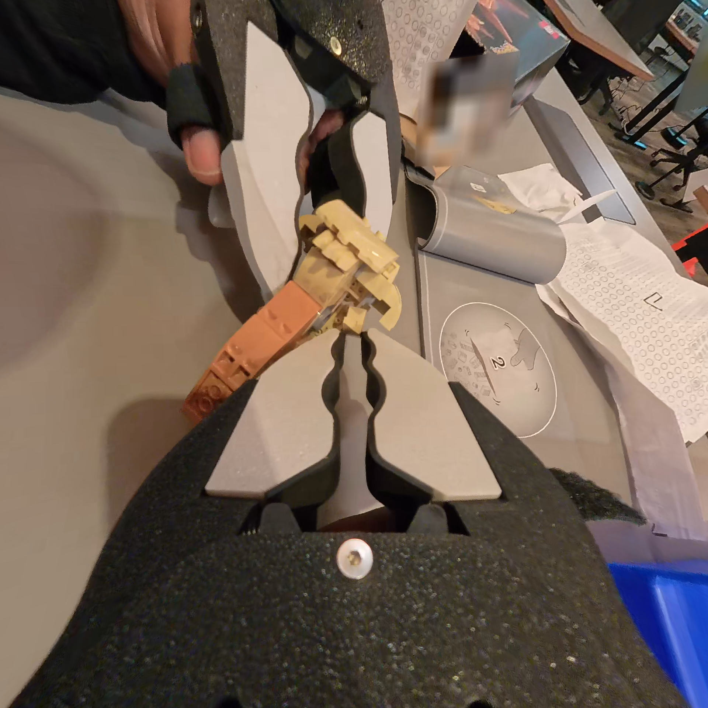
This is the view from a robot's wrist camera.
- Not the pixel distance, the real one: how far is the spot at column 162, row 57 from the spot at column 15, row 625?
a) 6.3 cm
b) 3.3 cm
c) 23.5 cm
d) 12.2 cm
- c) 23.5 cm
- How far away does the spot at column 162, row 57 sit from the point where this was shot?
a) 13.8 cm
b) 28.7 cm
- a) 13.8 cm
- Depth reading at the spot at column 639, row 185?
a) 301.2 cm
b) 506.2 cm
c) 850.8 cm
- a) 301.2 cm
